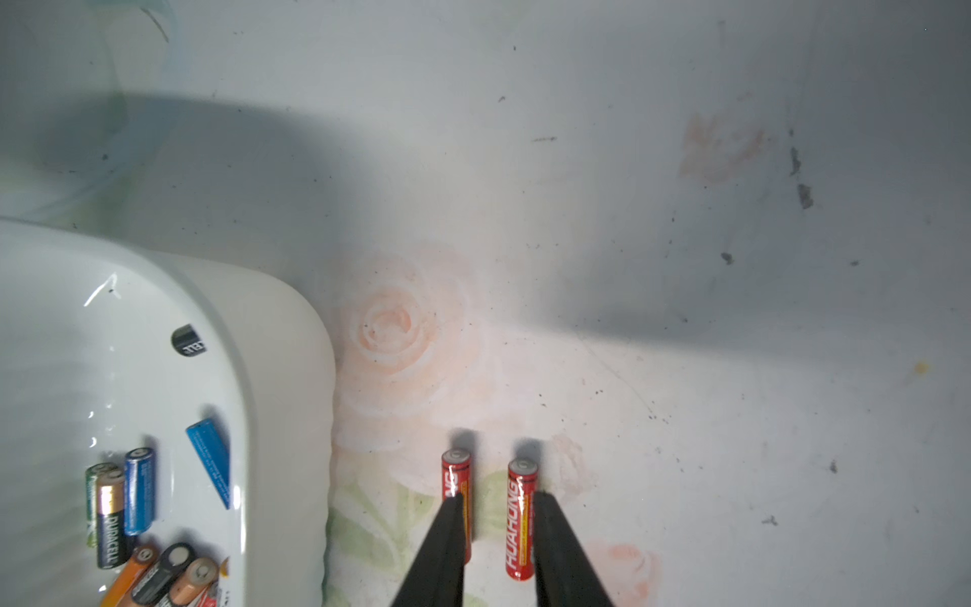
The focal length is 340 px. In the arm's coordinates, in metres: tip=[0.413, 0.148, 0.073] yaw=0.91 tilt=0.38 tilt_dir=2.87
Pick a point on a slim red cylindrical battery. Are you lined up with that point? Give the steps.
Slim red cylindrical battery: at (524, 471)
Spot straight below the gripper: (508, 414)
Gap right in the picture ≈ 0.008 m
Gap up in the picture ≈ -0.020 m
Picture right, in the arm's axes = (cos(yaw), sin(yaw)) = (cos(0.91), sin(0.91)) = (0.614, 0.790)
Picture up, in the arm's axes = (-sin(yaw), cos(yaw)) = (-0.790, 0.614)
Move = gap right × picture right + gap up × picture up = 0.008 × (0.614, 0.790) + (-0.020) × (-0.790, 0.614) = (0.021, -0.006) m
Target = tip + move = (0.413, 0.148) + (0.021, -0.006) = (0.434, 0.142) m
Distance to move = √(0.021² + (-0.006)²) = 0.022 m
Lined up (within 0.02 m)? 0.022 ≥ 0.02, so no
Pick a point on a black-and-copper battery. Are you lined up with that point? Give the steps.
Black-and-copper battery: at (109, 485)
Spot straight below the gripper: (508, 414)
Gap right in the picture ≈ -0.211 m
Gap up in the picture ≈ -0.046 m
Picture right, in the arm's axes = (cos(yaw), sin(yaw)) = (cos(0.91), sin(0.91)) = (0.614, 0.790)
Picture up, in the arm's axes = (-sin(yaw), cos(yaw)) = (-0.790, 0.614)
Move = gap right × picture right + gap up × picture up = -0.211 × (0.614, 0.790) + (-0.046) × (-0.790, 0.614) = (-0.093, -0.195) m
Target = tip + move = (0.413, 0.148) + (-0.093, -0.195) = (0.320, -0.047) m
Distance to move = √((-0.093)² + (-0.195)²) = 0.216 m
Lined up (within 0.02 m)? 0.216 ≥ 0.02, so no
